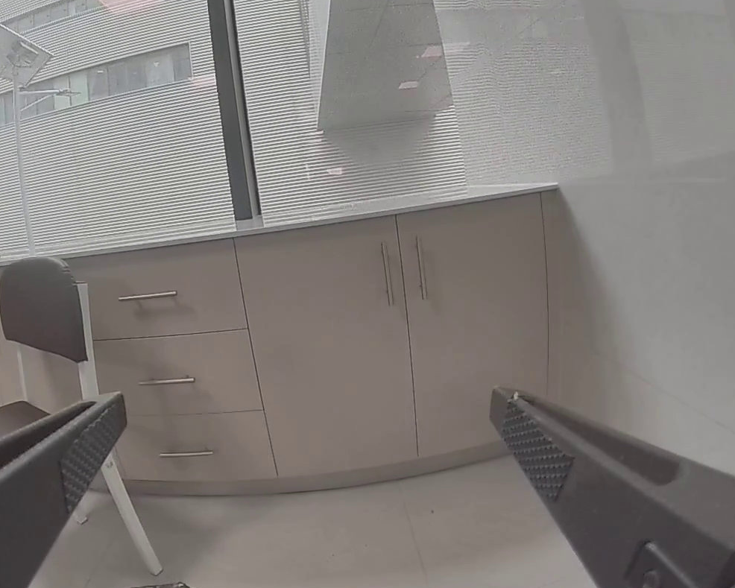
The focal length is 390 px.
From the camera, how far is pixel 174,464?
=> Roughly 0.983 m.
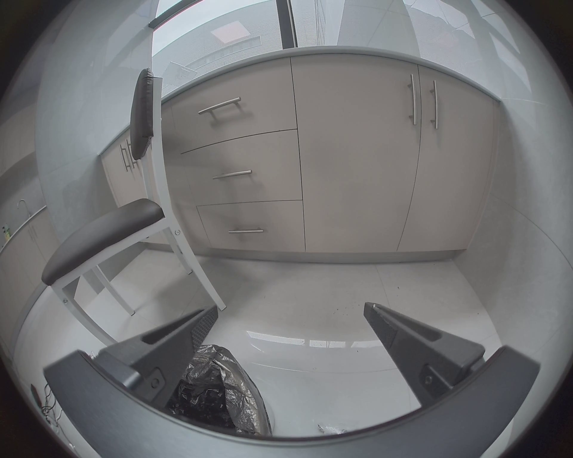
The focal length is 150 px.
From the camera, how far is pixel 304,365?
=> Roughly 0.349 m.
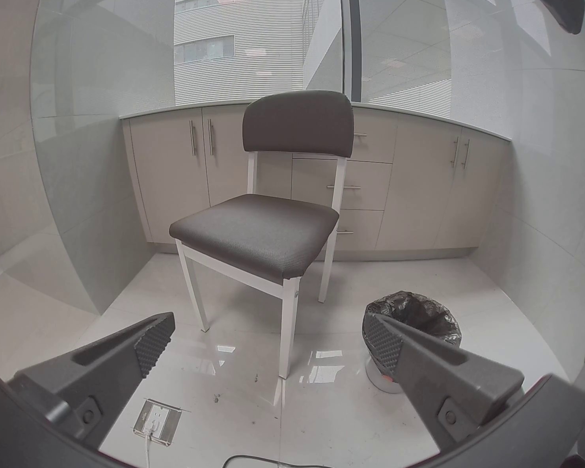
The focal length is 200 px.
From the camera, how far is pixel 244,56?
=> Roughly 0.971 m.
